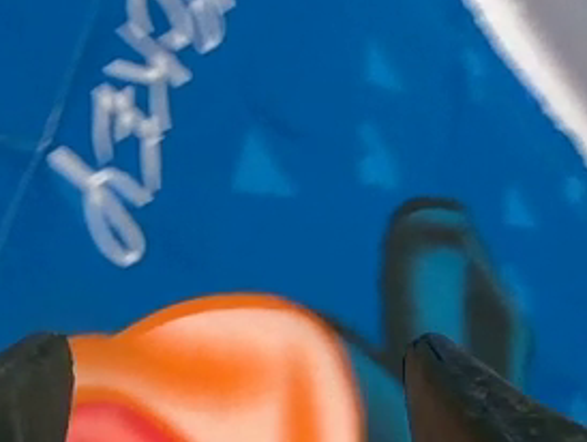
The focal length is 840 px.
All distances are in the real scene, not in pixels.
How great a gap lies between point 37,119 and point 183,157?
0.211ft

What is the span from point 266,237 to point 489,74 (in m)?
0.28

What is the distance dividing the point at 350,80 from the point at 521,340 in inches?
7.72

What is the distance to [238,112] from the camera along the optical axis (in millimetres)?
354

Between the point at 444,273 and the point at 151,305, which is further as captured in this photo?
the point at 444,273

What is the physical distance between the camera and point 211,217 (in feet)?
1.07

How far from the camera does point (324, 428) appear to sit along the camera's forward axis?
1.143 feet

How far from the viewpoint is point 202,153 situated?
33.2cm

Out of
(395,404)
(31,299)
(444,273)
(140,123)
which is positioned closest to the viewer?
(31,299)

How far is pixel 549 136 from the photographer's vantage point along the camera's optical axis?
0.63 meters

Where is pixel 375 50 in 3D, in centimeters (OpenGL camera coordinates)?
(4.4, 9.1, -45.6)

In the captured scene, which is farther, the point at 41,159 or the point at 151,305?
the point at 151,305

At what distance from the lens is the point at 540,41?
68.1 cm

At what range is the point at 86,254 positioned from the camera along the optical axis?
27.7 cm

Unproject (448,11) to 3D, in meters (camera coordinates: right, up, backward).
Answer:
(0.099, 0.133, -0.544)

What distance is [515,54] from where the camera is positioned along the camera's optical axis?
624 mm

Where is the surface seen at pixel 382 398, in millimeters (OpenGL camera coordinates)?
(41, -81, -384)

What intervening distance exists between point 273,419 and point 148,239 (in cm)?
8.8

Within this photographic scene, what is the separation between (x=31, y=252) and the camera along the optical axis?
261 millimetres

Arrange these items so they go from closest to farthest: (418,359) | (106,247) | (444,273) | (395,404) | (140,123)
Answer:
1. (418,359)
2. (106,247)
3. (140,123)
4. (395,404)
5. (444,273)

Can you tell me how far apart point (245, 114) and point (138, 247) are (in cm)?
9.0

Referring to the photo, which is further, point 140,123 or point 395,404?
point 395,404

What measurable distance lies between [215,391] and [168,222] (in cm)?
6.5
